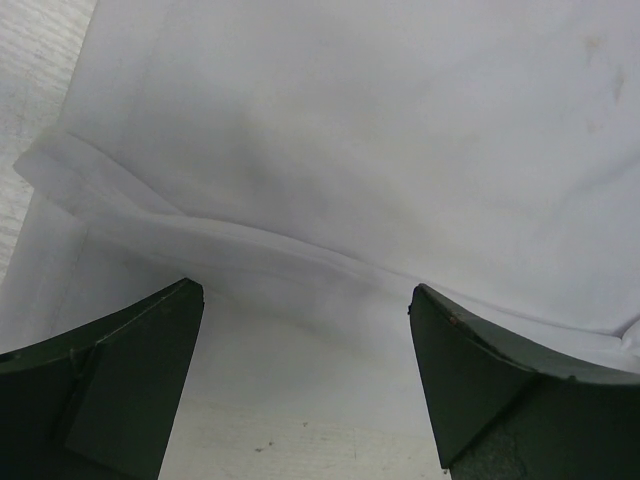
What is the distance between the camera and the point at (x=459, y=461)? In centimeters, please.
about 9.5 cm
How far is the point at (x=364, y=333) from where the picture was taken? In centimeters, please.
about 20.2 cm
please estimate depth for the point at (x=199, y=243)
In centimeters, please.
about 15.7 cm
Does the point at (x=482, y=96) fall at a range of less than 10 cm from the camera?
no
